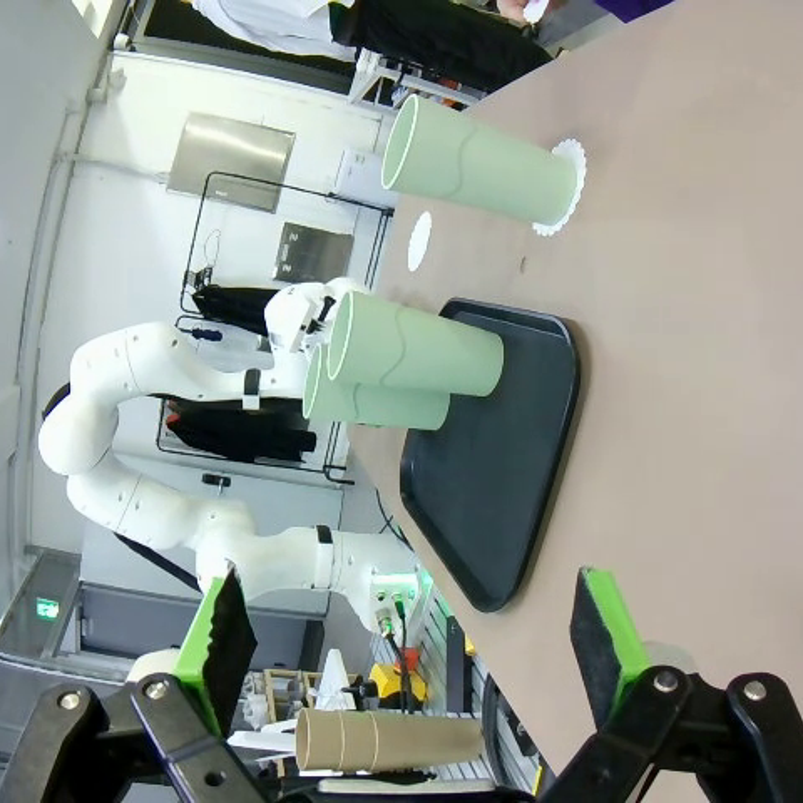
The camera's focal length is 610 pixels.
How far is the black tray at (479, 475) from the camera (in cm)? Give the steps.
True span ≈ 26.5 cm
Edges: (450, 572), (521, 310)
Apparent span = √((521 - 450)² + (572 - 310)²) = 271 px
Depth = focal length × true span / apparent span = 610 × 26.5 / 271 = 59.6 cm
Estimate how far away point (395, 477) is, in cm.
84.3
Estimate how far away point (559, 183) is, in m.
0.49
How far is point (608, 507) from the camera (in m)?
0.40
